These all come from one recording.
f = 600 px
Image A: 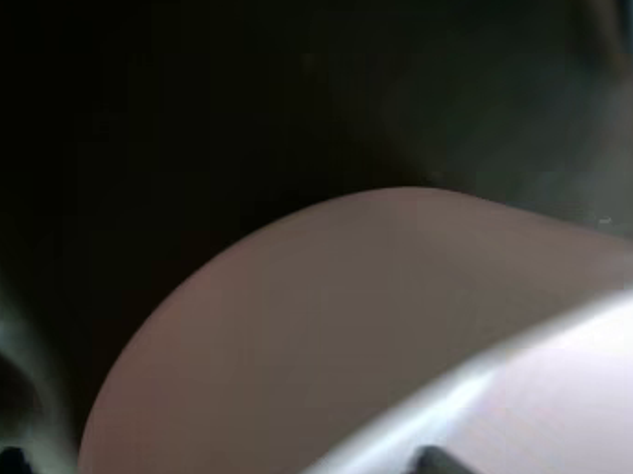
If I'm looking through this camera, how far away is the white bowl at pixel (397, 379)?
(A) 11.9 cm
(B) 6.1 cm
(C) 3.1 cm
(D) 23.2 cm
B
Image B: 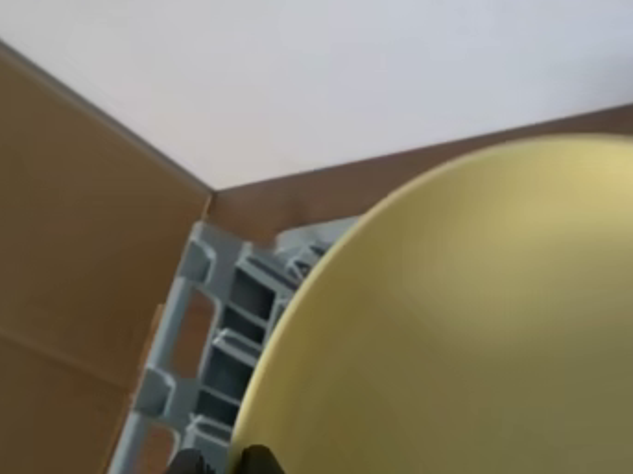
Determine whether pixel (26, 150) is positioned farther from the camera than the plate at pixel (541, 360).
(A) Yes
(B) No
A
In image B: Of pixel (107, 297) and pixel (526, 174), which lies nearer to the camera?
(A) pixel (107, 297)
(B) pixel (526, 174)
B
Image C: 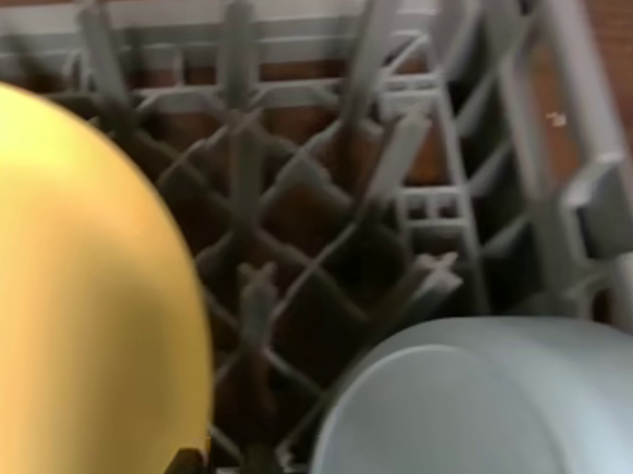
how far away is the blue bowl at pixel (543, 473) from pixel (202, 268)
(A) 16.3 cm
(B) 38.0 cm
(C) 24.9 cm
A
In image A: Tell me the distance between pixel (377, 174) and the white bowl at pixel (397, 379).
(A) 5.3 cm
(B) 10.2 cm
A
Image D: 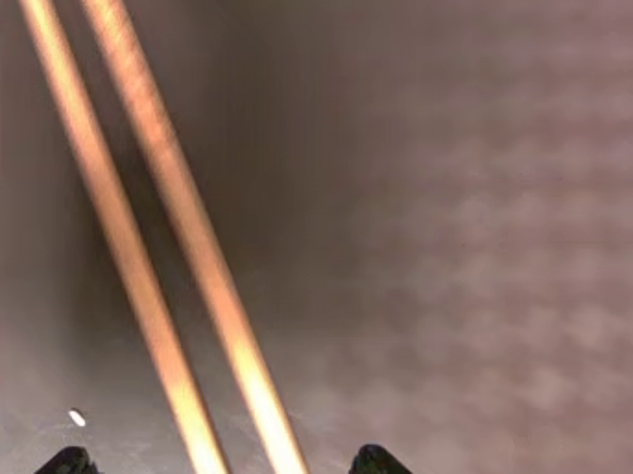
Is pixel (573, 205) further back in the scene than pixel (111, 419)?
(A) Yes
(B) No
A
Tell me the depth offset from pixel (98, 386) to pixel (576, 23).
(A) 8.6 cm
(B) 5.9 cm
B
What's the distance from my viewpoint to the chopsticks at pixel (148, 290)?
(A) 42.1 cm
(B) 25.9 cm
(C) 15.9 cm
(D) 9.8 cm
C
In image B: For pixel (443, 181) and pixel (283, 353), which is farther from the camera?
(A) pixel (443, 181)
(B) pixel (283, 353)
A
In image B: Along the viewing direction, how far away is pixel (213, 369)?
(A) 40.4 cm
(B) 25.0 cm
A
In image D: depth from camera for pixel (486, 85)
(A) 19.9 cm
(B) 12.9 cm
A
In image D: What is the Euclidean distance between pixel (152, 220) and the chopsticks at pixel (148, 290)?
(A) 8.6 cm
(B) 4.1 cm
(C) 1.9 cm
C
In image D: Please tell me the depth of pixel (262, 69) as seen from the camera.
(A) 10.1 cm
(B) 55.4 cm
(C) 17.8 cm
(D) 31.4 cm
C
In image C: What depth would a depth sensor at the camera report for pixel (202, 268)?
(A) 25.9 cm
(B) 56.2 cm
A
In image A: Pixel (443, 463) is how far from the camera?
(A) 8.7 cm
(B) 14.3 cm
A
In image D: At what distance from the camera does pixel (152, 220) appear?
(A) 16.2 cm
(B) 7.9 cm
A
